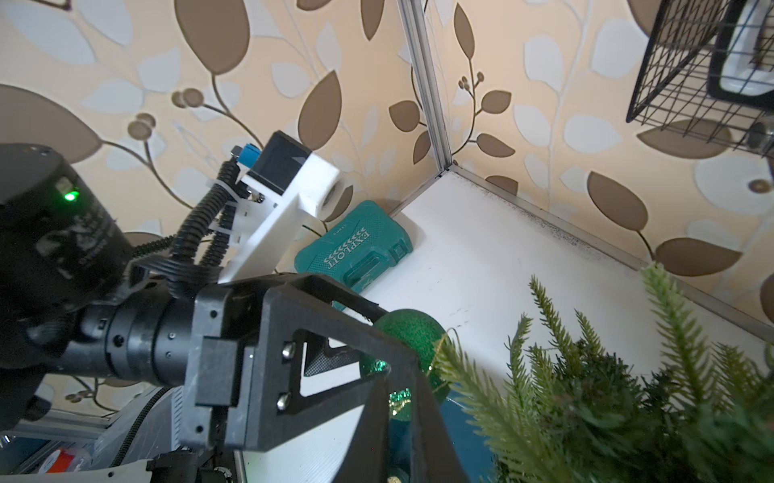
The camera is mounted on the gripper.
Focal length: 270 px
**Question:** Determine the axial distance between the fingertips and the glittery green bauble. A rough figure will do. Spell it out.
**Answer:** five centimetres

